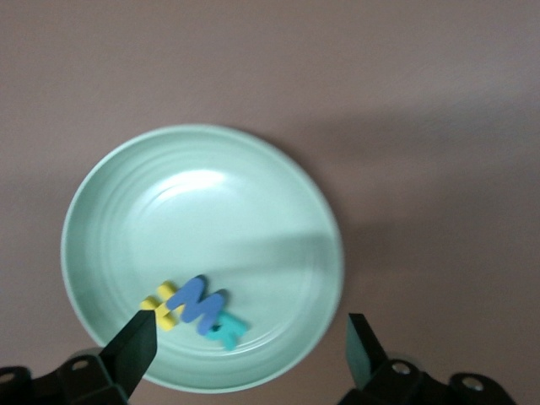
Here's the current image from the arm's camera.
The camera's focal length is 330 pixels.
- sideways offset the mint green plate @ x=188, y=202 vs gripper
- 5.3 centimeters to the left, approximately.
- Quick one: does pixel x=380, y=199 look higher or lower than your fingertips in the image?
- Pixel x=380, y=199 is higher in the image.
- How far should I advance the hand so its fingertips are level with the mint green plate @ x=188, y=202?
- 8.6 centimeters in the pointing direction.
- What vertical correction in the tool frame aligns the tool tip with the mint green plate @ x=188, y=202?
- Move 5.8 centimeters up.
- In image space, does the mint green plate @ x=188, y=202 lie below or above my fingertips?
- The mint green plate @ x=188, y=202 appears above the fingertips in the photo.
